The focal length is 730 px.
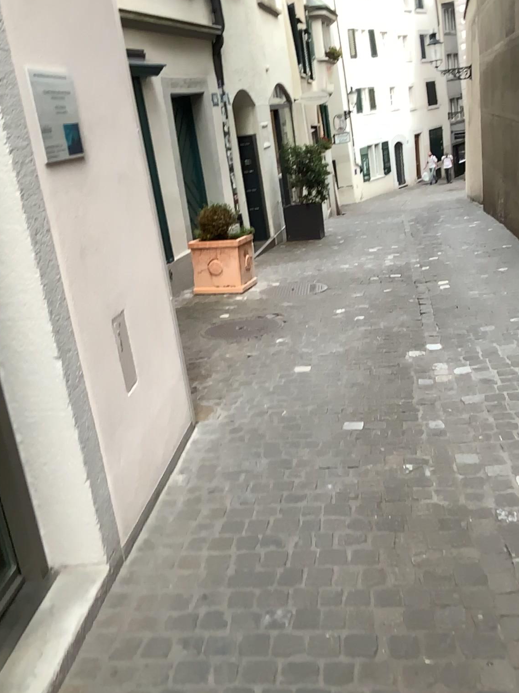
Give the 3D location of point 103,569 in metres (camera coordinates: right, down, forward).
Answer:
(-0.54, 0.76, 2.54)

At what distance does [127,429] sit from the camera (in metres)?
2.87

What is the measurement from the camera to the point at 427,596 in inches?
90.4

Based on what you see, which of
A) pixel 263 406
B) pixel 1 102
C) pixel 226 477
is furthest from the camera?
pixel 263 406

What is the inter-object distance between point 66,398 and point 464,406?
2.19 m

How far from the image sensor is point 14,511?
2.43 metres

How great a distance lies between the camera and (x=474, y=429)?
3457 mm

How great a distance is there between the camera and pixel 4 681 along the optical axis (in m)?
2.07

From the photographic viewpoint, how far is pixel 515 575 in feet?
7.68

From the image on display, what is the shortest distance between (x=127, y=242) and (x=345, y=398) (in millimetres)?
1587

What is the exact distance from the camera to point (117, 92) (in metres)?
3.15

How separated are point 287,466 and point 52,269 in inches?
58.6

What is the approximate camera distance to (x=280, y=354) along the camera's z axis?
4.98 metres

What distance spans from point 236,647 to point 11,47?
1914 mm

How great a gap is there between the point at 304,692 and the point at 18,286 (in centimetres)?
143

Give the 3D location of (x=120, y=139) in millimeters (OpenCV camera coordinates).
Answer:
(-613, -911, 3185)

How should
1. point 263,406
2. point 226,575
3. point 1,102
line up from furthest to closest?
1. point 263,406
2. point 226,575
3. point 1,102

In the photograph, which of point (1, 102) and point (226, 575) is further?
point (226, 575)

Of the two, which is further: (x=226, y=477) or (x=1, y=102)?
(x=226, y=477)

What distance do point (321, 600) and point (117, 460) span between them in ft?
3.02

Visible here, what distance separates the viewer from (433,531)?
264cm

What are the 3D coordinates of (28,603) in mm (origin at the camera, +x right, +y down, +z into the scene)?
(-741, 823, 2384)

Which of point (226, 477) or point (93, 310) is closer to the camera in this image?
point (93, 310)
